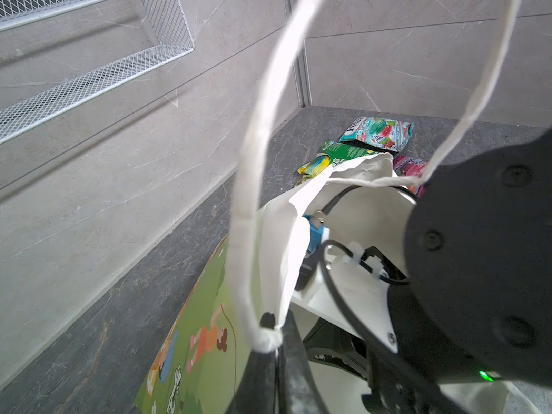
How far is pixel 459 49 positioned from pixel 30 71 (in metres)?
0.816

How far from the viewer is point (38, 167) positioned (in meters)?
0.358

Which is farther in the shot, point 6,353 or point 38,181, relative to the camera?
point 6,353

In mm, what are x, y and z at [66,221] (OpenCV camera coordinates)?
(-363, 23, 404)

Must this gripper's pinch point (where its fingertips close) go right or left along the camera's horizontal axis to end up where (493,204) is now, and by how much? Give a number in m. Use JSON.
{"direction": "right", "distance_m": 0.065}

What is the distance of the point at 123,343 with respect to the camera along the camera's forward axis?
1.246ft

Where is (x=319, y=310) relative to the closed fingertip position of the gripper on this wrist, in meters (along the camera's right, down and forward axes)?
(0.022, 0.003, 0.025)

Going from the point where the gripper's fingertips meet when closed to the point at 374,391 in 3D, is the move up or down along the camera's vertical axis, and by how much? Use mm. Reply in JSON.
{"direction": "down", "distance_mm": 45}

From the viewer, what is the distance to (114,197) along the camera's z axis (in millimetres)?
450

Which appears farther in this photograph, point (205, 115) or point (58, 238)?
point (205, 115)

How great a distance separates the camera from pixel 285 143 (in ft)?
2.180

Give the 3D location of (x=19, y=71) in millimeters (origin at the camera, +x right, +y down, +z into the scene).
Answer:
(-356, -175, 315)

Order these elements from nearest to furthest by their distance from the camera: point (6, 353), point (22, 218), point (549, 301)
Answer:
1. point (549, 301)
2. point (22, 218)
3. point (6, 353)

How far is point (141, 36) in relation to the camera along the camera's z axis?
406 millimetres

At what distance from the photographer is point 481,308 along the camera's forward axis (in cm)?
6.2

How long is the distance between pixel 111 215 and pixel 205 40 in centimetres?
39.8

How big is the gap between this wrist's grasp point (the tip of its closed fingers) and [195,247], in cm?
41.8

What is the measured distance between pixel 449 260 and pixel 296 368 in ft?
0.186

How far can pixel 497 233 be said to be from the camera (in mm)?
66

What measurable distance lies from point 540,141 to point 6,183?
1.773 ft

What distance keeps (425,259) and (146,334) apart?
43.2 centimetres

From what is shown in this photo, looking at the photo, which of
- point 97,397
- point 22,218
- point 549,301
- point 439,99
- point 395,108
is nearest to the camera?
point 549,301

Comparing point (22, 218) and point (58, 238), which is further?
point (58, 238)

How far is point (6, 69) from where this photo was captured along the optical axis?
12.07 inches

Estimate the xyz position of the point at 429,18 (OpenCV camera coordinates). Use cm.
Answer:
(35.6, -40.9, 51.3)

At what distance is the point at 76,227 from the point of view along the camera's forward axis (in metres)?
0.417

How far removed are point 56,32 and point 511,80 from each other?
2.831ft
